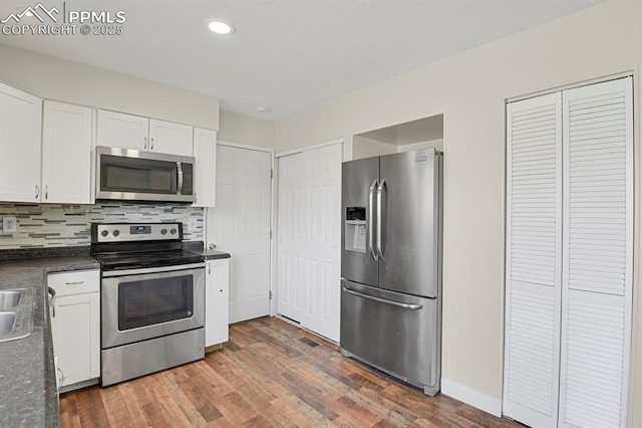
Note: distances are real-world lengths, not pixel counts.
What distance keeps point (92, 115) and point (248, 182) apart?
1687 millimetres

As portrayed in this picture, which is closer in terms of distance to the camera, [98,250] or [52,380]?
[52,380]

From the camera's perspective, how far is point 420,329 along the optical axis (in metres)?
2.45

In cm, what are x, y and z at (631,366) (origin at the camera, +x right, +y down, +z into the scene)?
(161, 79, 171)

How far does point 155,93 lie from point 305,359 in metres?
2.75

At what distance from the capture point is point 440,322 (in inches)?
97.2

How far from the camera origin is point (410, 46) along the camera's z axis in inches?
90.0

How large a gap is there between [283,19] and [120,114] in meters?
1.71

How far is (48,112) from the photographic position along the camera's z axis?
8.11 ft

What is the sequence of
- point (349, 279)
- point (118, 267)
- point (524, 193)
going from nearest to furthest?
point (524, 193), point (118, 267), point (349, 279)

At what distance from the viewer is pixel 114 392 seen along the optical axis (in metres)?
2.42

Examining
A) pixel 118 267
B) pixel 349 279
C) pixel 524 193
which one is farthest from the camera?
pixel 349 279

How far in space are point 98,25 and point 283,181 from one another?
236 cm

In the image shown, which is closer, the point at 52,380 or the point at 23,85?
the point at 52,380

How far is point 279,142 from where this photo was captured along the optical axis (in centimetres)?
411

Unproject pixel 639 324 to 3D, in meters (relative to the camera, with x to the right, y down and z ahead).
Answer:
(1.63, 0.56, 1.70)

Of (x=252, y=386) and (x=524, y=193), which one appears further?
(x=252, y=386)

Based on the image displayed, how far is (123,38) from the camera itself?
2211 mm

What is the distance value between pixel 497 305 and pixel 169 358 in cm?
257

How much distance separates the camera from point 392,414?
7.18 ft

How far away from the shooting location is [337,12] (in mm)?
1904

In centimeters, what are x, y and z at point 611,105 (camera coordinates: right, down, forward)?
(158, -59, 179)

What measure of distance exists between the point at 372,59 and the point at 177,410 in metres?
2.83
